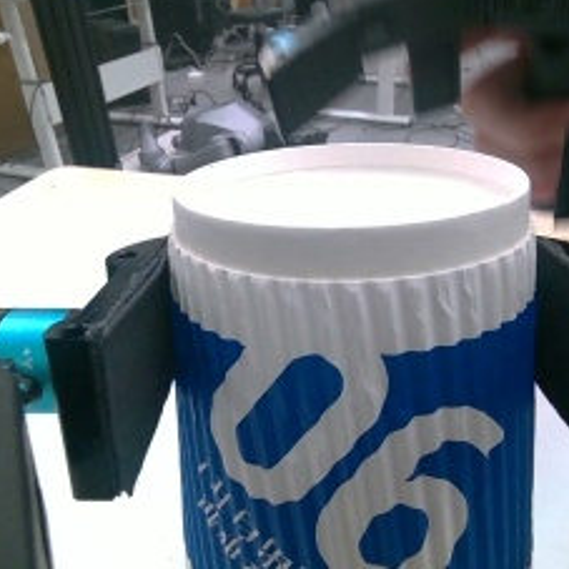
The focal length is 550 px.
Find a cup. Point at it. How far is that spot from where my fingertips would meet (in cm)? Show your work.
Where the fingertips would meet: at (350, 304), depth ≈ 11.4 cm
Cup: at (349, 344), depth ≈ 7.1 cm
Ahead = object depth − fingertip depth = 7.1 − 11.4 = -4.3 cm
Right of the fingertips ≈ -0.4 cm
Down from the fingertips ≈ 0.3 cm
Total distance = √(ahead² + right² + down²) = √((-4.3)² + (-0.4)² + 0.3²) = 4.3 cm
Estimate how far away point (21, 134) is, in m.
2.456
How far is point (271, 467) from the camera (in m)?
0.077
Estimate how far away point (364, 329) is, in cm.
7.1
